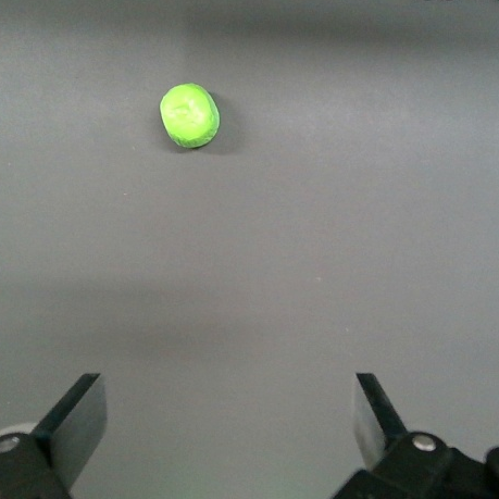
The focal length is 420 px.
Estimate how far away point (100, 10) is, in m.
0.53
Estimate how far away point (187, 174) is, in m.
0.56
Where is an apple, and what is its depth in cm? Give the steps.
Pixel: (189, 116)
Opposite edges: (175, 86), (204, 144)
Span in the image = sqrt((204 - 175)^2 + (144 - 86)^2) = 65 px
True span ≈ 7.5 cm
Depth = focal length * true span / span in the image = 420 * 7.5 / 65 = 48.5 cm
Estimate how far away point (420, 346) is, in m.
0.60
